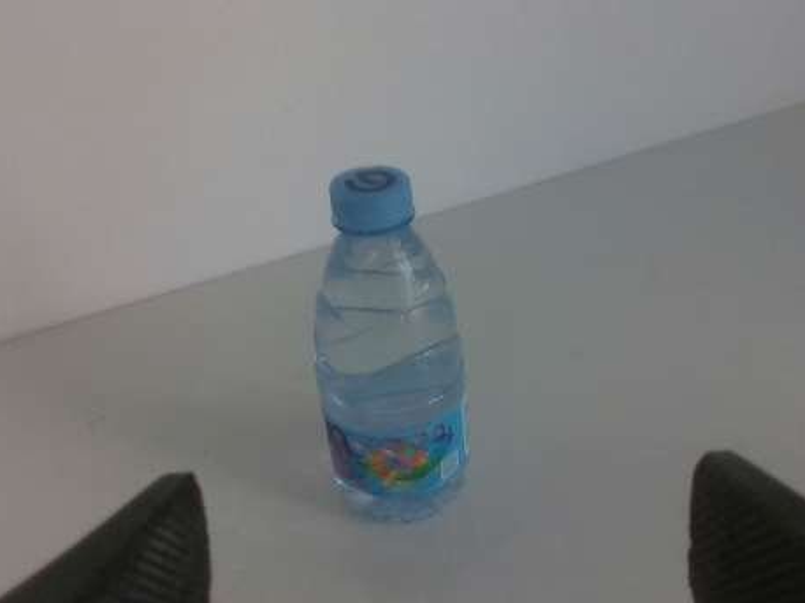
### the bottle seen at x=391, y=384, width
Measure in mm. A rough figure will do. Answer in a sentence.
I'd estimate 63 mm.

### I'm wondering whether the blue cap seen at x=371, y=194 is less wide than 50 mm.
yes

